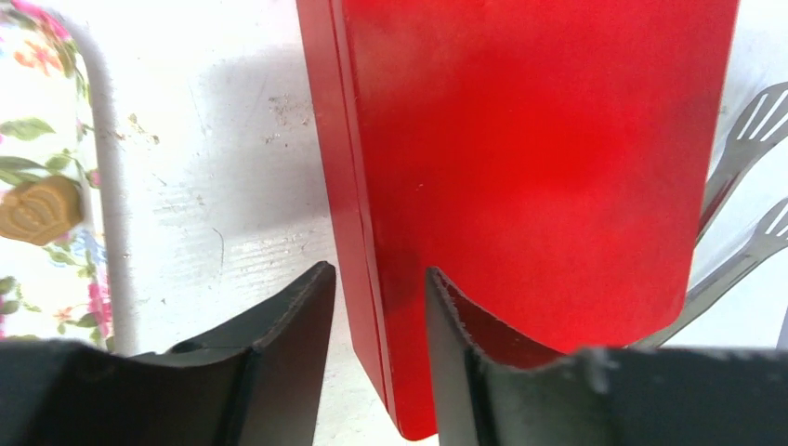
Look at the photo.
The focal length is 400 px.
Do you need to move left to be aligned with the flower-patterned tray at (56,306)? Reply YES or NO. YES.
